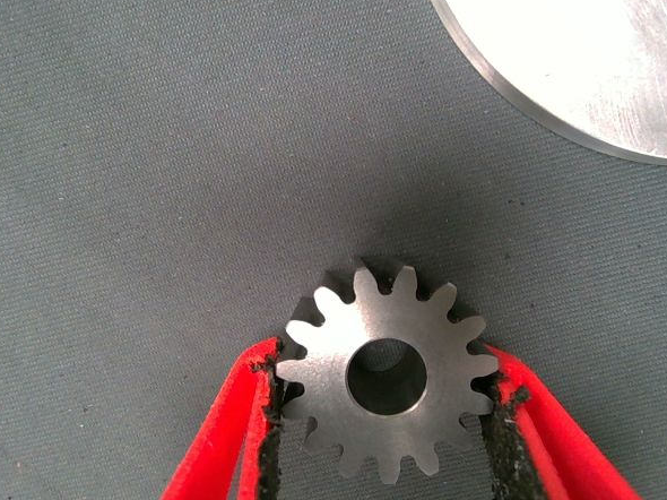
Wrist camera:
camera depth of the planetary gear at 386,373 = 94 millimetres
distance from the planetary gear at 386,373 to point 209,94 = 74 millimetres
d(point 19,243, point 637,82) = 143 millimetres
